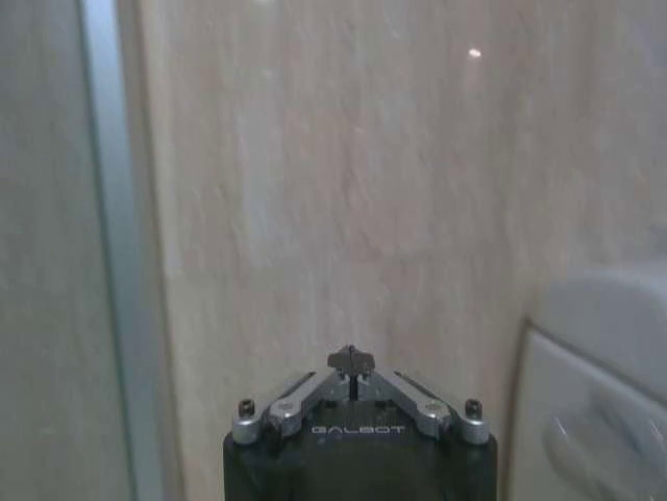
**What's the camera's distance to the spot at (539,464)?
A) 33 cm B) 22 cm**
A

**Hey, which is nearer the camera, the spot at (119,280) or the spot at (532,130)?
A) the spot at (119,280) B) the spot at (532,130)**
A

**What distance is the spot at (246,191) from the camera at?
A) 17 cm B) 29 cm C) 51 cm**
B

**What depth does the camera see the spot at (604,169) at?
A) 24 cm B) 38 cm**
B

**Looking at this photo, what's the depth of the spot at (450,301)?
A) 34 cm B) 52 cm C) 23 cm**
A

